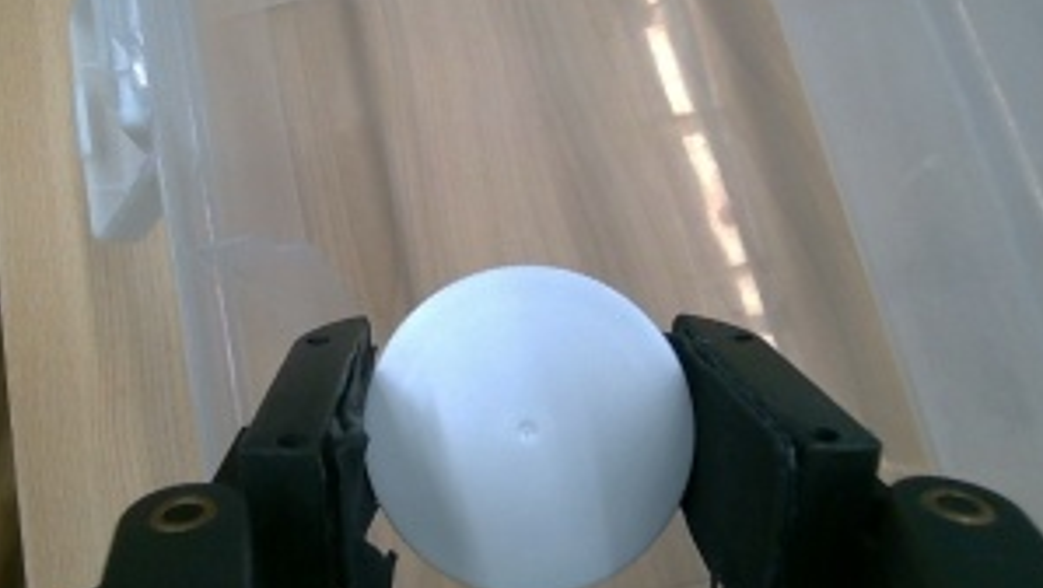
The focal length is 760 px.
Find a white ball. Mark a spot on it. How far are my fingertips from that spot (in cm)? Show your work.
Where the fingertips would meet: at (517, 366), depth: about 11.2 cm
White ball: at (526, 404), depth: about 7.9 cm
Ahead = object depth - fingertip depth = 7.9 - 11.2 = -3.3 cm
Right of the fingertips: about -0.2 cm
Down from the fingertips: about 0.2 cm
Distance = sqrt(ahead^2 + right^2 + down^2) = sqrt((-3.3)^2 + (-0.2)^2 + 0.2^2) = 3.3 cm
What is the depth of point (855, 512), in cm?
6.6
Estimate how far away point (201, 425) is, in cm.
23.1
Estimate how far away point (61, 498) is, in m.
0.23
